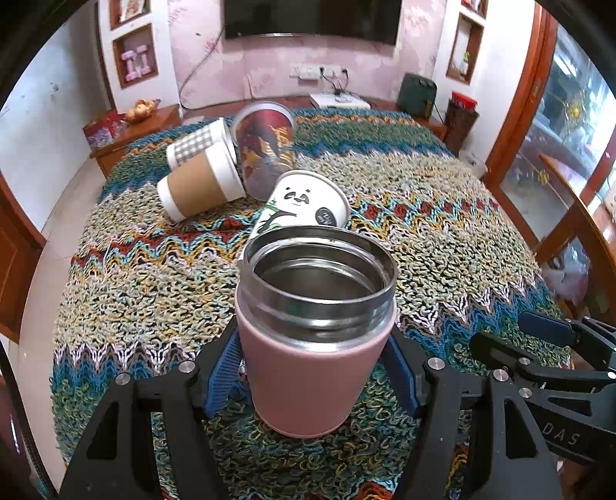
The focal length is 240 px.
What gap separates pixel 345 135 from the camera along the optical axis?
36.4 cm

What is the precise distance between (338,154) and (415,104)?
4.524 feet

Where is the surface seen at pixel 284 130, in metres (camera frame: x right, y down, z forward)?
(-0.029, -0.146, 0.245)

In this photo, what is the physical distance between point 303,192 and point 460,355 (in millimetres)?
195

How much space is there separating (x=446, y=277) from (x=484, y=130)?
6.306 feet

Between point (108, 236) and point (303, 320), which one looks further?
point (108, 236)

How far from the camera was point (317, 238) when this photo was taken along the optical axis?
4.32 inches

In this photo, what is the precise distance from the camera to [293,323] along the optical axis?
73mm

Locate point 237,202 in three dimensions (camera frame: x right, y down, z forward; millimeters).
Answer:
(-81, -63, 256)

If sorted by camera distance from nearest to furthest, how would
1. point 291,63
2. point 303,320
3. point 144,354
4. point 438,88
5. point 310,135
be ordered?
point 303,320 → point 144,354 → point 310,135 → point 291,63 → point 438,88

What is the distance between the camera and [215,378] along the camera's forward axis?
0.071 meters

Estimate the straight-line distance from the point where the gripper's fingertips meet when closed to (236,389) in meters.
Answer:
0.087

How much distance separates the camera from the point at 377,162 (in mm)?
322

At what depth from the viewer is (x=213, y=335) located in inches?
6.82

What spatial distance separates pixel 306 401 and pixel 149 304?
0.178 m

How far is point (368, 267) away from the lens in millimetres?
104

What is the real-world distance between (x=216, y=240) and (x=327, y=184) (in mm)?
124

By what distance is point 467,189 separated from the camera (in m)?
0.309

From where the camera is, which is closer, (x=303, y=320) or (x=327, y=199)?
(x=303, y=320)

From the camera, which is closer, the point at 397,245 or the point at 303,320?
the point at 303,320

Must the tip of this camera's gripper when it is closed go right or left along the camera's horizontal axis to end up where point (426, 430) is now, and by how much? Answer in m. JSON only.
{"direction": "right", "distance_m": 0.033}

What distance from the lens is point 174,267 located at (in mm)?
207

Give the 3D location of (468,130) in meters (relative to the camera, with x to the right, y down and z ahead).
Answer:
(1.138, -0.908, 1.226)

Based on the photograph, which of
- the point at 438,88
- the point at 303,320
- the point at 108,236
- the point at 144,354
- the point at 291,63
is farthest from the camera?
the point at 438,88

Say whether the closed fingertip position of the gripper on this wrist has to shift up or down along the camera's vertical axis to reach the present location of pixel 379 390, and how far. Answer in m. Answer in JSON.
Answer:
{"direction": "down", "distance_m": 0.066}

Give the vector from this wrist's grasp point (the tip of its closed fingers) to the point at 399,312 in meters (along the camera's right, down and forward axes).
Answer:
(0.079, 0.014, 0.062)

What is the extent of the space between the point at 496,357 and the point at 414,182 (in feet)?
0.879
